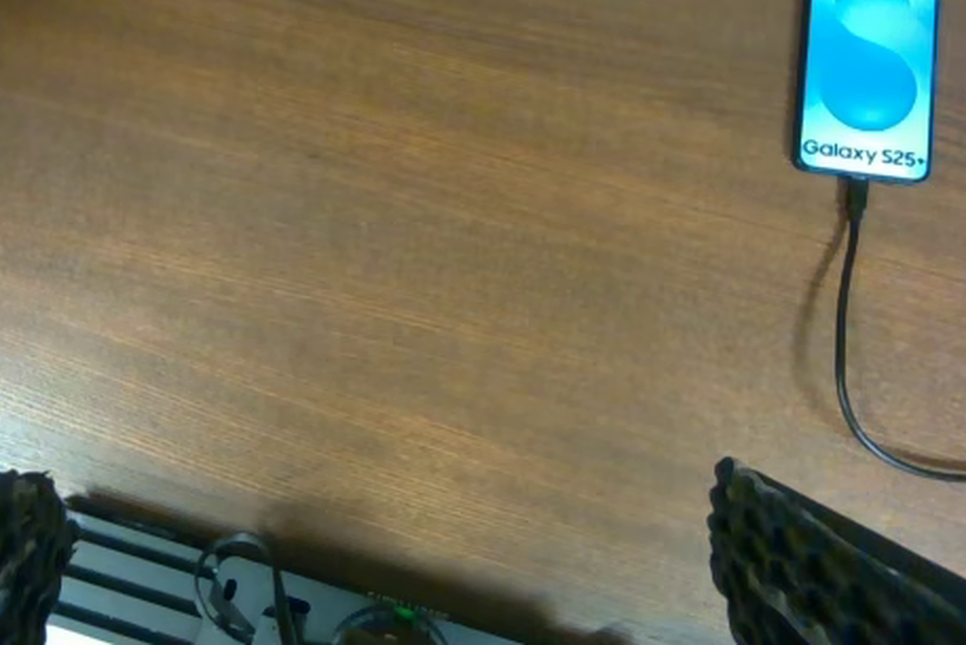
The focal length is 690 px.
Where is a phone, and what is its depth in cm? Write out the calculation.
Location: (869, 28)
Edges: (804, 50), (935, 59)
Span in pixels = √((935 − 804)² + (59 − 50)²) = 131 px
Physical span ≈ 7.6 cm
Distance from the camera = focal length × physical span / span in pixels = 690 × 7.6 / 131 = 40.0 cm
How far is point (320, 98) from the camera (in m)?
0.424
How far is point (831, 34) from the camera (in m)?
0.411
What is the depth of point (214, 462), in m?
0.395
